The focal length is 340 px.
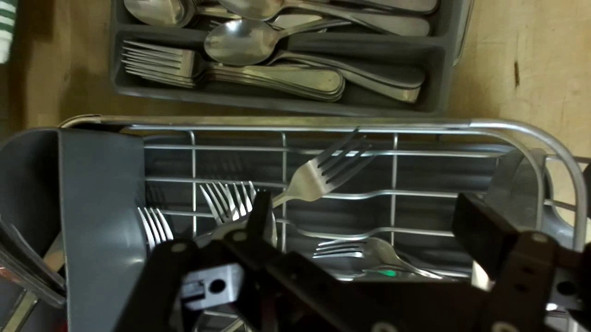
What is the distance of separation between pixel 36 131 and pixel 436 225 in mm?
284

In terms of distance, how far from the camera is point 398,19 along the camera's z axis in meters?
0.29

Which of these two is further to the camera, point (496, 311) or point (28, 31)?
point (28, 31)

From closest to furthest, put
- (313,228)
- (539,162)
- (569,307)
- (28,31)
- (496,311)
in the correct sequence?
(496,311) < (569,307) < (539,162) < (313,228) < (28,31)

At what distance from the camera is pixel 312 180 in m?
0.25

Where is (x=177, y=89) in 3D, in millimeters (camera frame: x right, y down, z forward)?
(-121, -78, 339)

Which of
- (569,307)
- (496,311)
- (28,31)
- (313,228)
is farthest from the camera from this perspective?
(28,31)

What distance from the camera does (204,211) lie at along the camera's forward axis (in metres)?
0.31

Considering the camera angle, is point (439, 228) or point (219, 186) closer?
point (439, 228)

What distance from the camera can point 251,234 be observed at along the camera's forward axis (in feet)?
0.39

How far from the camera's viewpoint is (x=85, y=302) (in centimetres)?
22.5

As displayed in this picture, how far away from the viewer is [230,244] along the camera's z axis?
4.36 inches

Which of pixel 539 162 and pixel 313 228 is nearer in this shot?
pixel 539 162

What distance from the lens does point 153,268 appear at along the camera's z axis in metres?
0.10

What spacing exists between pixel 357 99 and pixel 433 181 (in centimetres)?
10.3

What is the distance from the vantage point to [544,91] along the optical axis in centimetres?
27.6

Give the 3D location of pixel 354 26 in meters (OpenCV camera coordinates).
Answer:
(0.050, -0.127, 0.305)

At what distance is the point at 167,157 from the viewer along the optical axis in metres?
0.32

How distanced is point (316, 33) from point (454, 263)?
8.68 inches

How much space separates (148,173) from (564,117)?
366mm

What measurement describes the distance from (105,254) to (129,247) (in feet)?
0.11

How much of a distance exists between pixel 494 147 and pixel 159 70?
30.7 cm

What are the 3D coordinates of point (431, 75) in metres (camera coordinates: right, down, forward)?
(0.111, -0.077, 0.283)
